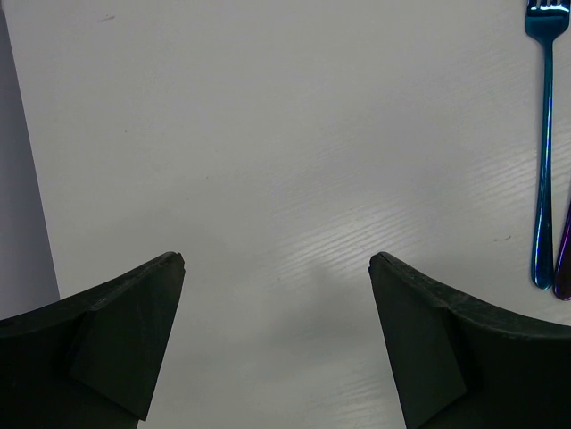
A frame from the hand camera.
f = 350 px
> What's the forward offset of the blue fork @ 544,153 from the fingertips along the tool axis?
3.3 in.
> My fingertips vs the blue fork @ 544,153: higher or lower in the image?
Lower.
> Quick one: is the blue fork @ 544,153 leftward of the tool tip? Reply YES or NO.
NO.
